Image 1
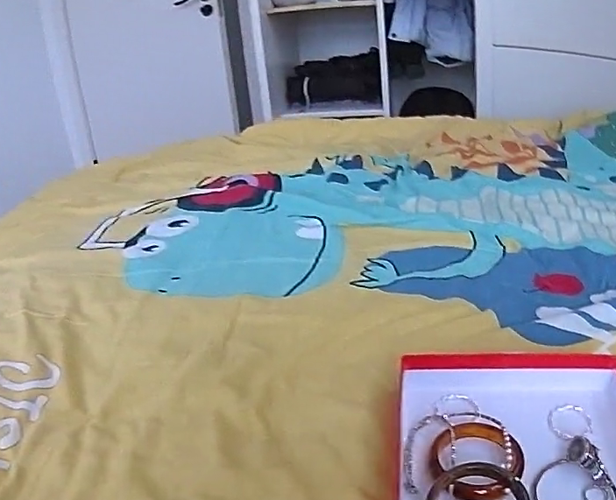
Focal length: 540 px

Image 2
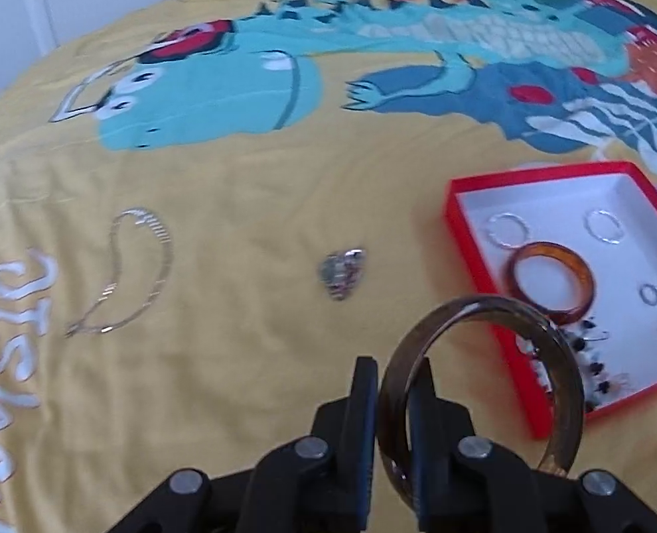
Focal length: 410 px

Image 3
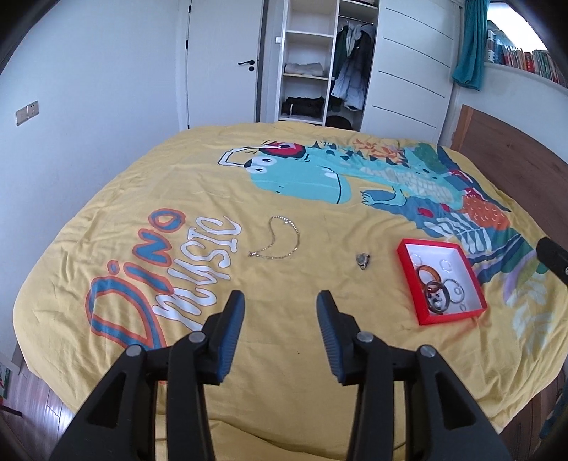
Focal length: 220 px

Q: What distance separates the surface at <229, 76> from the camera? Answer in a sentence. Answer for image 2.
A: I'd say 52.8 cm.
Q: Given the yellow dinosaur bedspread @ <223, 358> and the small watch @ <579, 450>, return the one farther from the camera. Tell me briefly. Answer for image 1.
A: Farther: the yellow dinosaur bedspread
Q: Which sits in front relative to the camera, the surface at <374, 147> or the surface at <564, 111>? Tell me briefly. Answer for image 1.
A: The surface at <374, 147>, by the look of it.
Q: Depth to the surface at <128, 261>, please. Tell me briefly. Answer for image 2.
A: Roughly 33.7 cm from the viewpoint.
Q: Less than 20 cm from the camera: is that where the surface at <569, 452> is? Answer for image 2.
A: yes
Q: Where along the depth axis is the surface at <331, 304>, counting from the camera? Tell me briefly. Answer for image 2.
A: Close to 29.5 cm.
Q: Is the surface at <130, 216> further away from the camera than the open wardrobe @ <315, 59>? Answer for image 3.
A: no
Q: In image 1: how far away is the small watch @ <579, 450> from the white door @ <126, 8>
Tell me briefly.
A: roughly 235.9 cm
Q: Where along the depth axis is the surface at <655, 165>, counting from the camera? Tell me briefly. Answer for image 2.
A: Close to 34.2 cm.
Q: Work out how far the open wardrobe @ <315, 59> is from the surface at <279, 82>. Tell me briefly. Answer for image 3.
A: approx 61.3 cm
